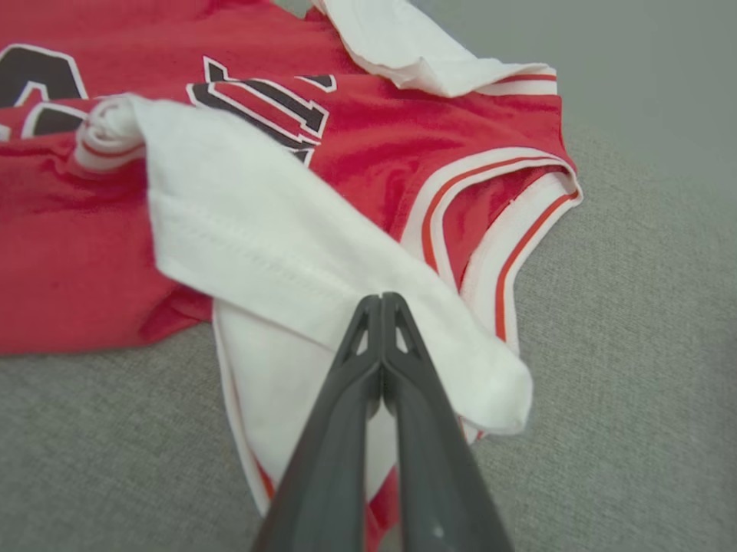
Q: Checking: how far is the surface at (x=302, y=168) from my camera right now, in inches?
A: 4 in
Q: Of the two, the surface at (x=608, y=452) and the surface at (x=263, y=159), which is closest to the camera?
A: the surface at (x=263, y=159)
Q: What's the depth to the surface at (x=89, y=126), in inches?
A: 4 in
